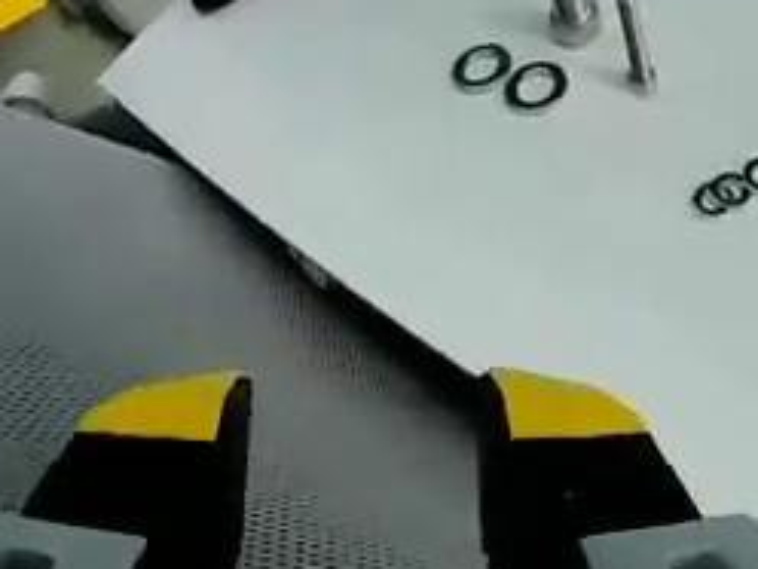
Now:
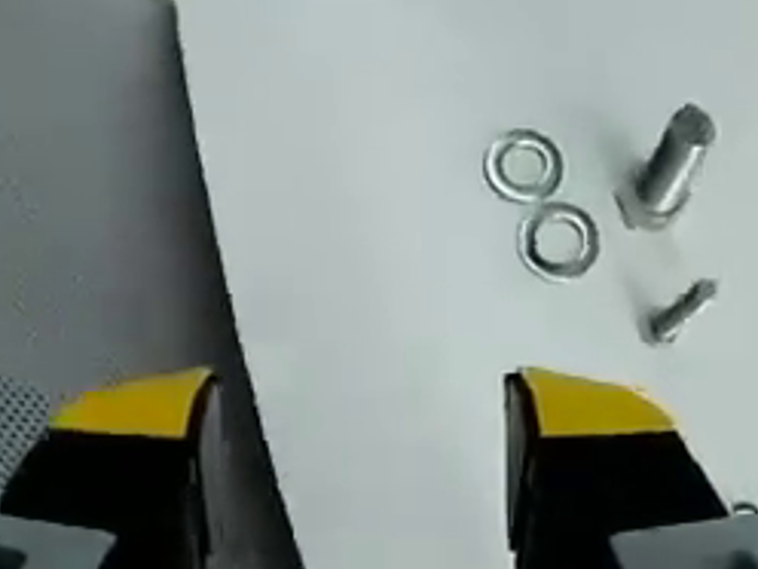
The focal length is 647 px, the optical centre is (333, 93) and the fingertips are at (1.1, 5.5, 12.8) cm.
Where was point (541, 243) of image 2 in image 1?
[523, 96]
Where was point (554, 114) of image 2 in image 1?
[482, 27]
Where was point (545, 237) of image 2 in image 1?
[524, 91]
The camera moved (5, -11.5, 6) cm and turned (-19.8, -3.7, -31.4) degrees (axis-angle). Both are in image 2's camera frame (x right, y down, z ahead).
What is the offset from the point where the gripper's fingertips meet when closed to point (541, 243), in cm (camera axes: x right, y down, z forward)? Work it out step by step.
Same point in image 1: (523, 96)
Lens distortion: small
With the camera's turn undone = (523, 96) rotated by (19.8, 3.7, 31.4) degrees = (605, -8)
Shift in y = -8 - 243 = -251 px
Pixels from centre = -8 - 93 = -101 px
Depth = (focal length * move down - pixels from centre * move ahead) / shift = (647 * (-11.5) - (-101) * 6) / (-251) = (-7440.5 - (-606)) / (-251) = -6834.5 / (-251) = 27.2 cm
Right of the camera ≈ 9.2 cm
Down from the camera ≈ 6.7 cm
Offset = (right, down, depth) - fingertips = (9.2, 6.7, 27.2) - (1.1, 5.5, 12.8) = (8.1, 1.2, 14.4) cm
Would the fingertips close on that exact spot? no
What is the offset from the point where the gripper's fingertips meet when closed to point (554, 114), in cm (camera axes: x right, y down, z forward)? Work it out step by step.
Same point in image 1: (482, 27)
Lens distortion: small
With the camera's turn undone = (482, 27) rotated by (19.8, 3.7, 31.4) degrees = (616, -95)
Shift in y = -95 - 114 = -209 px
Pixels from centre = -95 - 93 = -188 px
Depth = (focal length * move down - pixels from centre * move ahead) / shift = (647 * (-11.5) - (-188) * 6) / (-209) = (-7440.5 - (-1128)) / (-209) = -6312.5 / (-209) = 30.2 cm
Right of the camera ≈ 10.8 cm
Down from the camera ≈ 1.0 cm
Offset = (right, down, depth) - fingertips = (10.8, 1.0, 30.2) - (1.1, 5.5, 12.8) = (9.7, -4.5, 17.4) cm
Would the fingertips close on that exact spot? no
